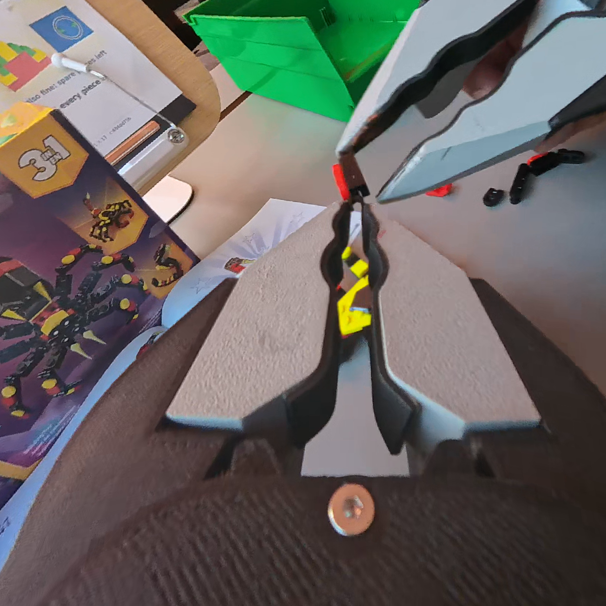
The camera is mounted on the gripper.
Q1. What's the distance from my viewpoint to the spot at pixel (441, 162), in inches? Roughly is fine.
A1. approximately 5 in

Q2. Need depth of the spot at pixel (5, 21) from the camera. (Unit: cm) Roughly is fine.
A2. approximately 27 cm

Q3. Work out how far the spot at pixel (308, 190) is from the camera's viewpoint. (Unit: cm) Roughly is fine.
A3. approximately 31 cm

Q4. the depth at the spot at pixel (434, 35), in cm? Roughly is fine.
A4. approximately 12 cm

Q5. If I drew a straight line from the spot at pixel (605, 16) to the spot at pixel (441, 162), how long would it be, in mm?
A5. approximately 74 mm

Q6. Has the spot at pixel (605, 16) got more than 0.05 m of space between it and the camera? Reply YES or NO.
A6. YES

